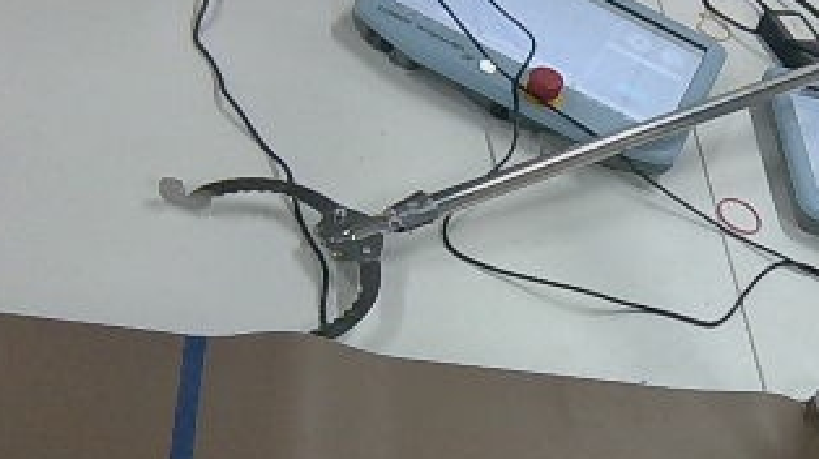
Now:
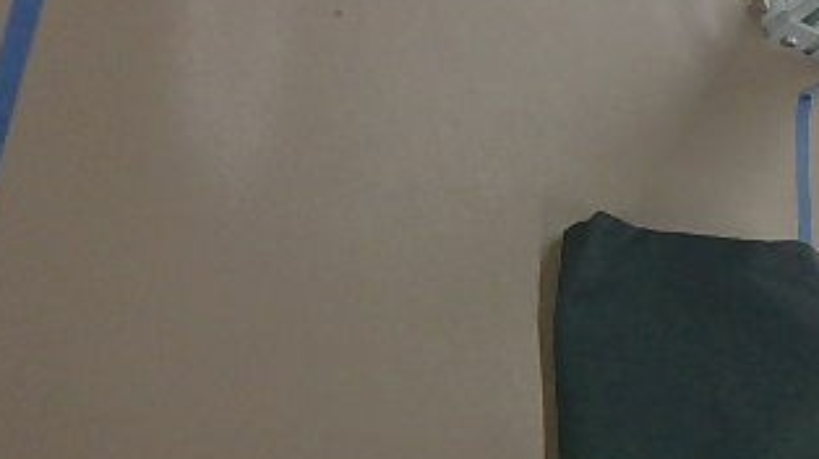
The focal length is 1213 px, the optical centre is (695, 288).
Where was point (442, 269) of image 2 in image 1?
out of view
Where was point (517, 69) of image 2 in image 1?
out of view
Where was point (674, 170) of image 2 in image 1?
out of view
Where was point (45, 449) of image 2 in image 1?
out of view
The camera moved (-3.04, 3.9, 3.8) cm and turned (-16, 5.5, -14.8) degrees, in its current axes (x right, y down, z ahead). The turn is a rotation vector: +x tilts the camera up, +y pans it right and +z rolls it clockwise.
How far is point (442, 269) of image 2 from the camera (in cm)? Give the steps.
Match in image 1: out of view, so can't triangulate
Estimated depth ≈ 54.0 cm
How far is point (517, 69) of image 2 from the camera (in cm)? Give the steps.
Match in image 1: out of view, so can't triangulate
Estimated depth ≈ 60.4 cm
